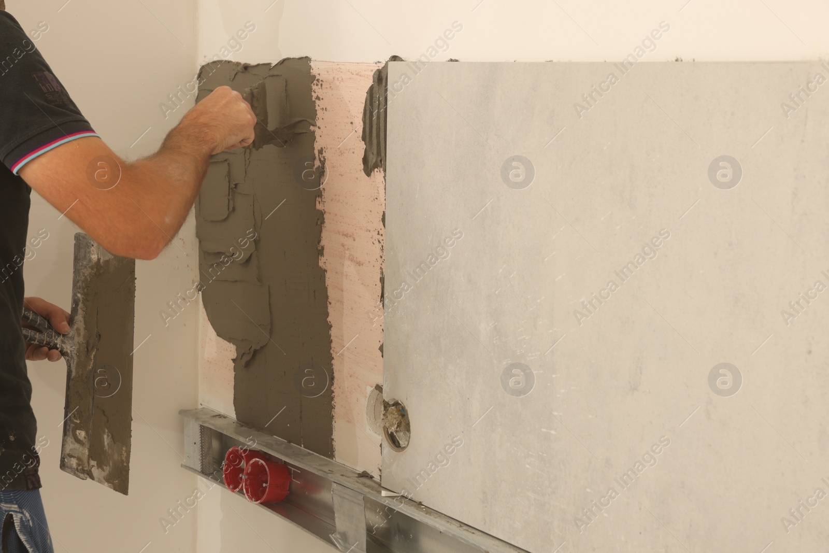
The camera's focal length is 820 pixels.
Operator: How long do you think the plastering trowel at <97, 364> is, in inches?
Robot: 10.6 inches
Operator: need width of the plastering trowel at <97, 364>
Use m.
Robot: 0.120 meters
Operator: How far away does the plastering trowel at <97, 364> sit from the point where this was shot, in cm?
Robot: 91.6 centimeters
